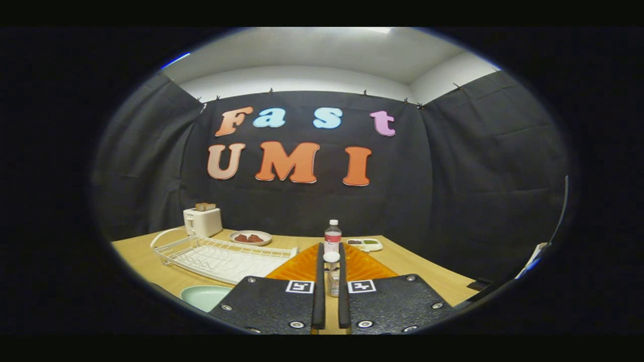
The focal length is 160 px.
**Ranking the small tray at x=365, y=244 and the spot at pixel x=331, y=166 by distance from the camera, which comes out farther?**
The spot at pixel x=331, y=166, it's more distant.

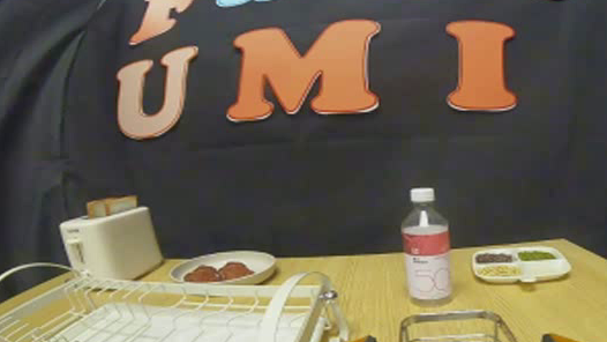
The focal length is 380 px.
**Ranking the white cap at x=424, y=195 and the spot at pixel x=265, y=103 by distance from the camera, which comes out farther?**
The spot at pixel x=265, y=103, it's more distant.

